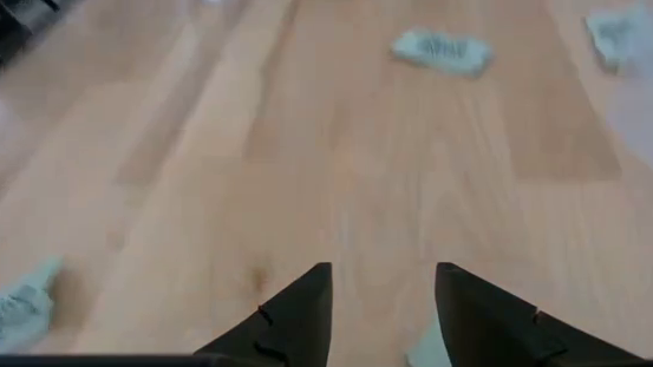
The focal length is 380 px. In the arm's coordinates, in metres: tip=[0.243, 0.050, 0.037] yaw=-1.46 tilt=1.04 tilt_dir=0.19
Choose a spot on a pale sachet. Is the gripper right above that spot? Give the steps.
Pale sachet: at (430, 351)
Spot straight below the gripper: (390, 334)
Offset right in the picture ≈ 0.014 m
Offset up in the picture ≈ -0.007 m
Picture right, in the arm's axes = (cos(yaw), sin(yaw)) = (cos(-1.46), sin(-1.46)) = (0.111, -0.994)
Picture up, in the arm's axes = (-sin(yaw), cos(yaw)) = (0.994, 0.111)
Move = offset right × picture right + offset up × picture up = 0.014 × (0.111, -0.994) + (-0.007) × (0.994, 0.111) = (-0.005, -0.015) m
New position = tip + move = (0.243, 0.050) + (-0.005, -0.015) = (0.238, 0.035) m
Distance to move = √((-0.005)² + (-0.015)²) = 0.016 m
Lined up (within 0.02 m)? 0.016 < 0.02, so yes
